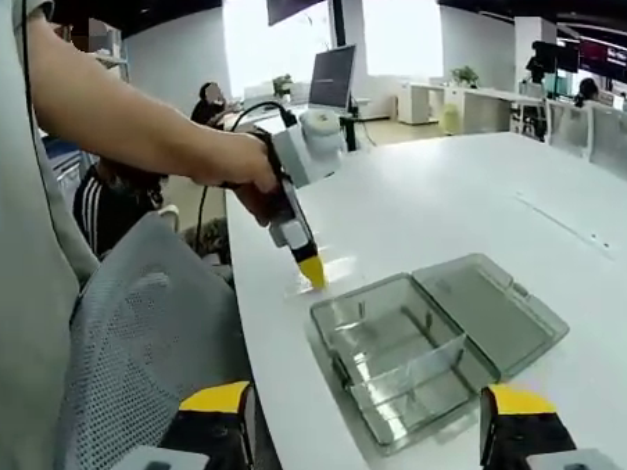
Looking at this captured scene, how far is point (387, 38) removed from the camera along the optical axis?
148.79 inches

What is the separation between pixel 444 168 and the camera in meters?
0.694

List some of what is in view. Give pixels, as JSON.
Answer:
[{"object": "open box", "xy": [426, 344]}]

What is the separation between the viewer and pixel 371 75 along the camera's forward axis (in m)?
4.075

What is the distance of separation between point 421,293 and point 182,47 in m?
4.389

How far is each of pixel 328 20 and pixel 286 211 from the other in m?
4.311

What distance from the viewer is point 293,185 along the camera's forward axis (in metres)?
0.308

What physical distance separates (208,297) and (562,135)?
7.591ft

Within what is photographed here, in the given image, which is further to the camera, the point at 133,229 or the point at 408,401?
the point at 133,229

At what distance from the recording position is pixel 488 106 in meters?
3.209

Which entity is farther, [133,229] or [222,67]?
[222,67]

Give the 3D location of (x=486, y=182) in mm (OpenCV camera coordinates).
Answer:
(400, -133, 596)

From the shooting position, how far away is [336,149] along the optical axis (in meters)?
0.293

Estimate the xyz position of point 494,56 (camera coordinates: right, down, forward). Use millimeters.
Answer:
(3227, -3539, 4005)

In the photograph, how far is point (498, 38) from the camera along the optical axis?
381.7 cm

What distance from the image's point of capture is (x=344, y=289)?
1.219 ft

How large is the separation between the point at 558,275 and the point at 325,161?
36.2cm

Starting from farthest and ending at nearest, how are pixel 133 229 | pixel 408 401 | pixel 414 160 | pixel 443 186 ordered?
1. pixel 414 160
2. pixel 443 186
3. pixel 133 229
4. pixel 408 401
